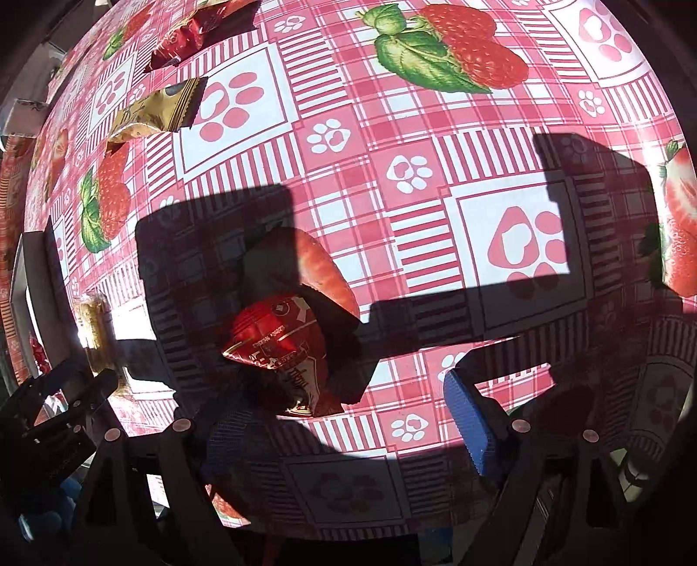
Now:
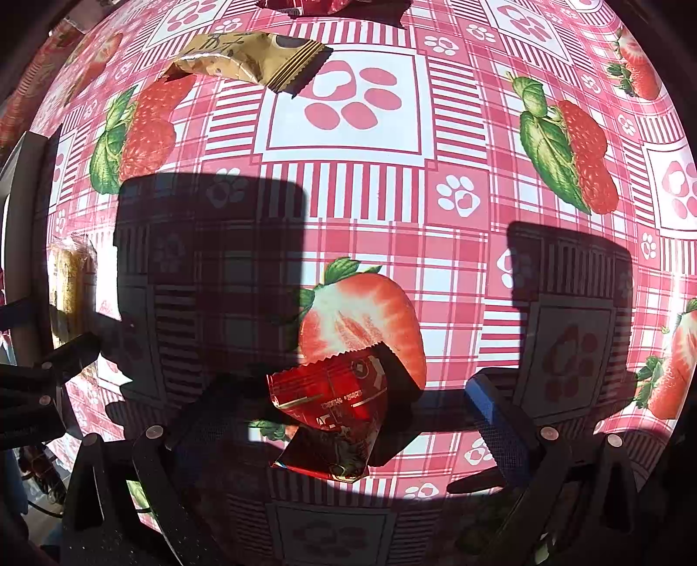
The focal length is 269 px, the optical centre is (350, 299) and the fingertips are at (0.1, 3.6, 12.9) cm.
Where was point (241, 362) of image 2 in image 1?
[214, 335]
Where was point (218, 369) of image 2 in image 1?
[202, 347]
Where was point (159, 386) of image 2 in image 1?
[172, 378]
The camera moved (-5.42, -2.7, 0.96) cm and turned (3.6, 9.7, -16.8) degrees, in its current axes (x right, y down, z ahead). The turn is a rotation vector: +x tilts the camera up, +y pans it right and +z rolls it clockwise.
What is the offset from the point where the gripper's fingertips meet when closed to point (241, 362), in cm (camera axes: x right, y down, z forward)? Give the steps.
Match in image 1: (214, 335)
Lens distortion: too large to triangulate
Estimated depth ~ 11.2 cm
Right of the camera ~ -4.9 cm
Down from the camera ~ 2.9 cm
Offset = (right, down, depth) - fingertips = (-4.9, 2.9, 11.2) - (0.1, 3.6, 12.9) = (-5.0, -0.7, -1.7) cm
Between the fingers? no
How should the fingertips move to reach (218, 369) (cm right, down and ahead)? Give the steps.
Match in image 1: (202, 347)
Lens distortion: too large to triangulate
Estimated depth ~ 11.3 cm
Right of the camera ~ -6.2 cm
Down from the camera ~ 3.3 cm
Offset = (right, down, depth) - fingertips = (-6.2, 3.3, 11.3) - (0.1, 3.6, 12.9) = (-6.3, -0.3, -1.6) cm
Between the fingers? no
